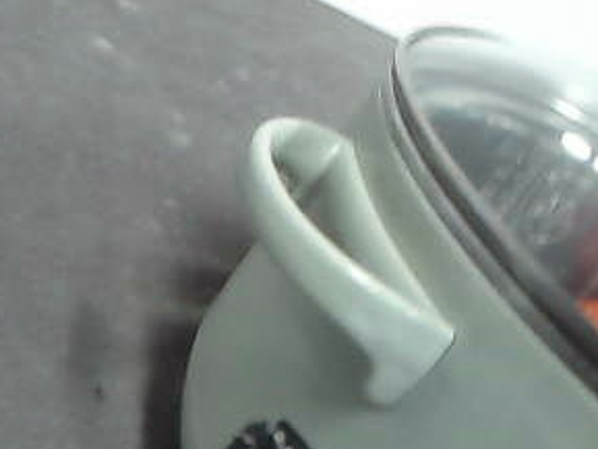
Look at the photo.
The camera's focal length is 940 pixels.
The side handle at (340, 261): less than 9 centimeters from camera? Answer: Nope.
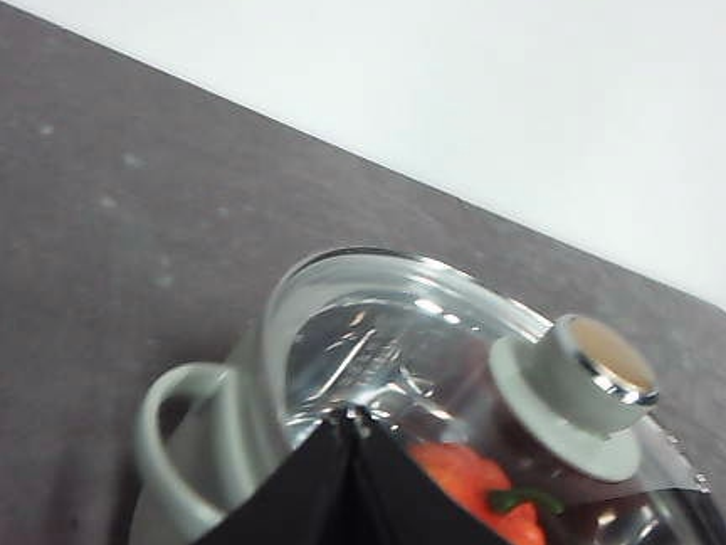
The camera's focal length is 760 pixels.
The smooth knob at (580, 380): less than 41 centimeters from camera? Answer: Yep.
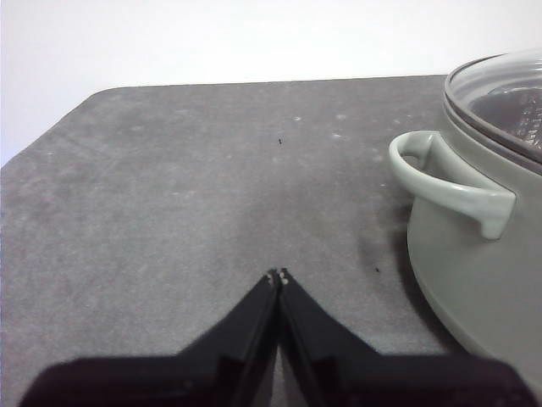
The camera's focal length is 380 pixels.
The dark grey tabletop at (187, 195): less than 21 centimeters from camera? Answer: Nope.
